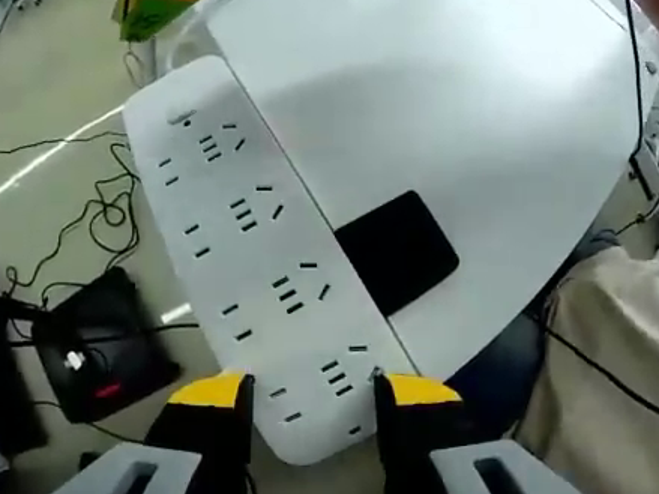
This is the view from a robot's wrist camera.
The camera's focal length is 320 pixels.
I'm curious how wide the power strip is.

3 inches

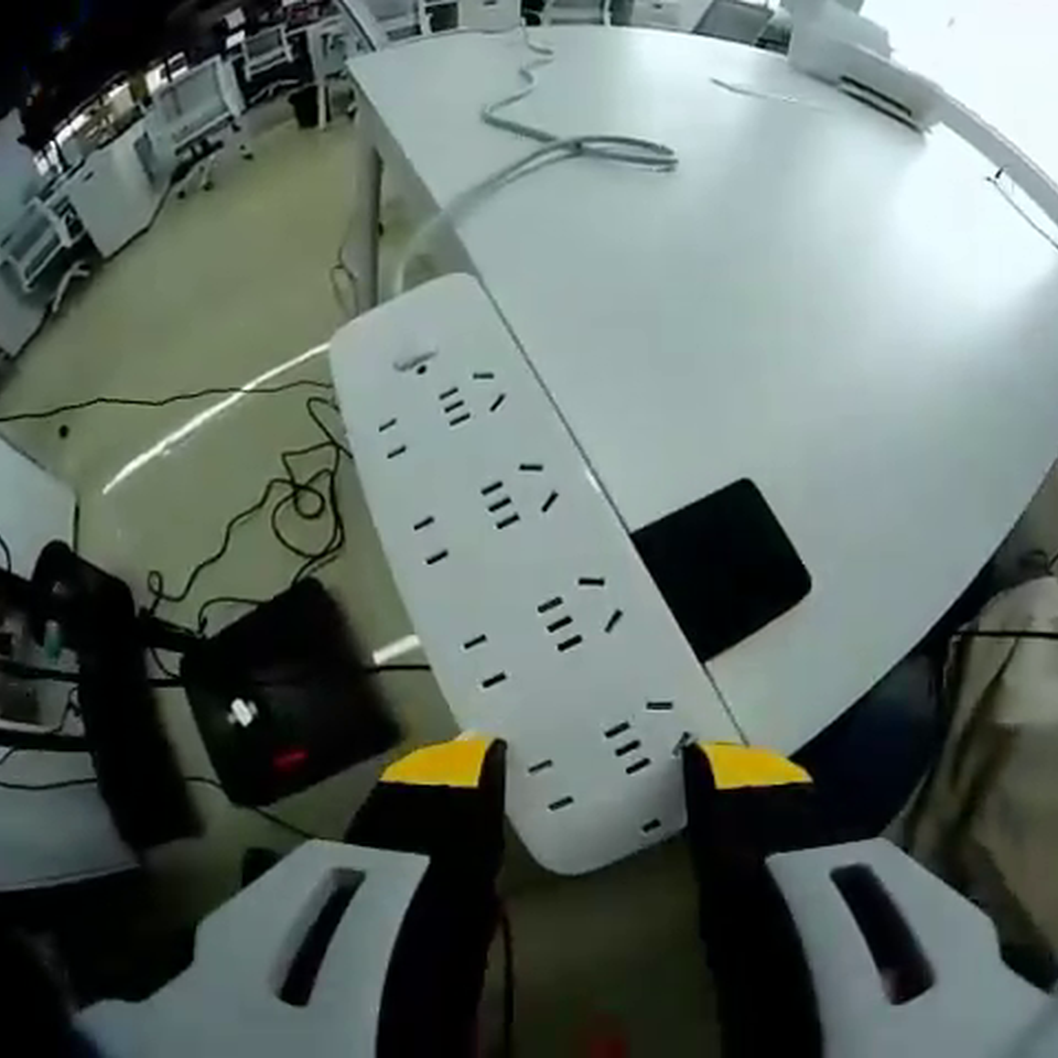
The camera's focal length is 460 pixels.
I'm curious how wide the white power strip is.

3 inches

